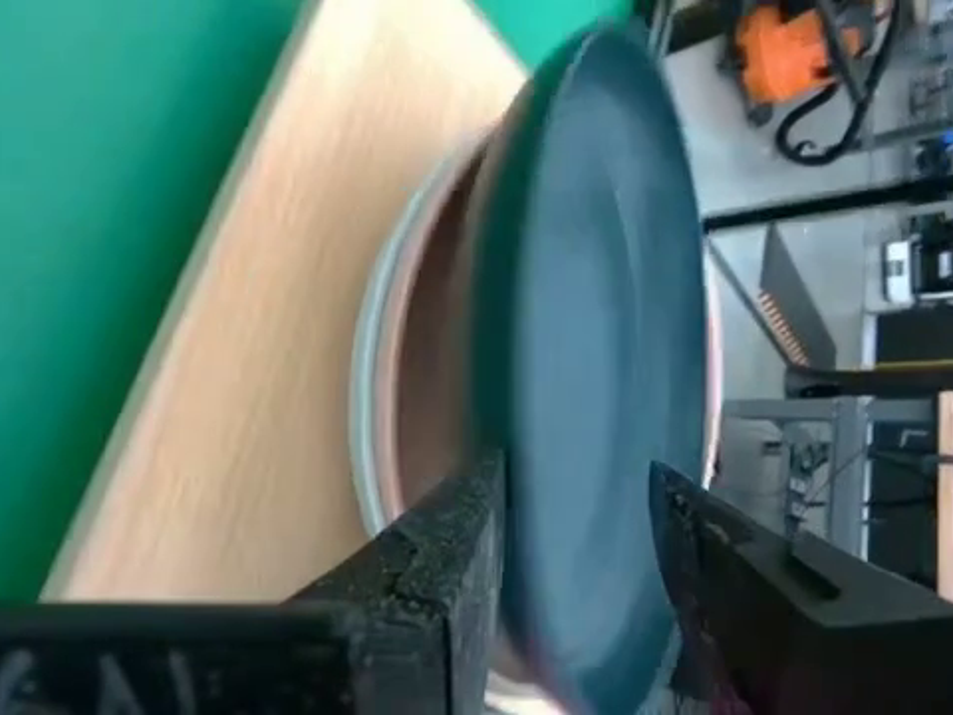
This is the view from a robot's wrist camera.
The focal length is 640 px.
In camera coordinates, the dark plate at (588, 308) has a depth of 19 cm.
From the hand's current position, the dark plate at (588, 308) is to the right.
